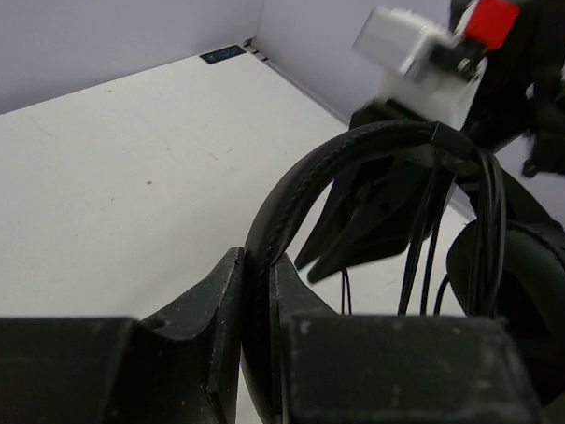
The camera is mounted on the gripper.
In this picture, how far from the camera is the point at [282, 133]? 66.3 centimeters
Compute the depth of the point at [266, 106] in camera coordinates. 69.5 centimeters
Next: the point at [341, 267] or the point at [553, 281], which is closer to the camera? the point at [553, 281]
At what distance from the camera does the point at [249, 124] appear? 64.9 centimeters
How far is the point at [383, 21] from me, looking through this camera? 19.4 centimeters
Distance, the point at [249, 124] to the point at [553, 281]? 54.5 centimeters
